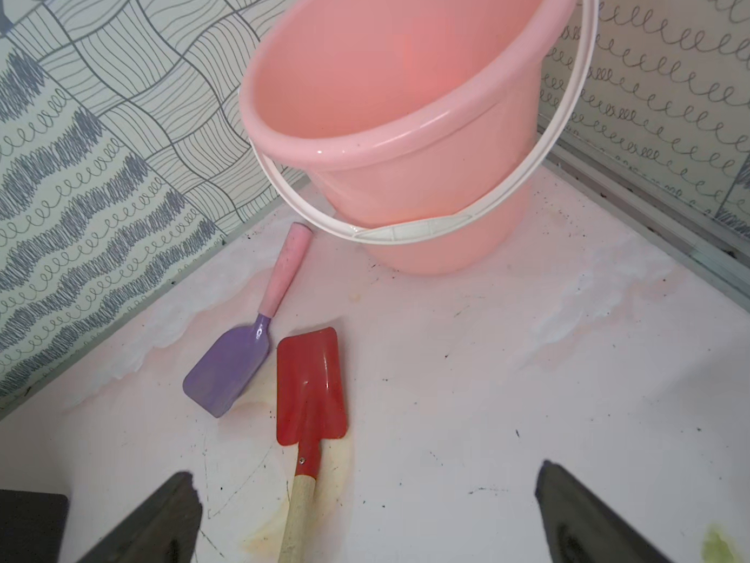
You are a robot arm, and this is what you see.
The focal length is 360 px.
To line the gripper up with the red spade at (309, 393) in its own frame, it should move 2 inches to the left and 5 inches down.
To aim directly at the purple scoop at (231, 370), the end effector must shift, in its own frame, down.
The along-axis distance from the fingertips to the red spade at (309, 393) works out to 7 inches.
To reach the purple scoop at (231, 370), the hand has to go left.
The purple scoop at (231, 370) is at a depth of 14 inches.
